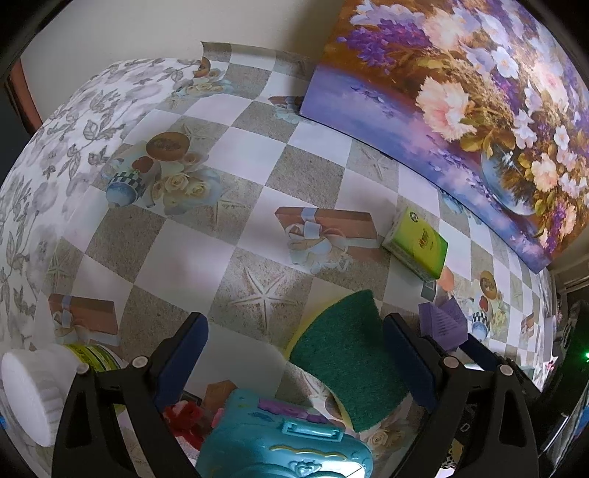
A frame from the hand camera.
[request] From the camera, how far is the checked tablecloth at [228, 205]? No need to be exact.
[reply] 18 cm
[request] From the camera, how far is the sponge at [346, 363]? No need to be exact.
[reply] 13 cm
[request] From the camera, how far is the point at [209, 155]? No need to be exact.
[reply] 19 cm
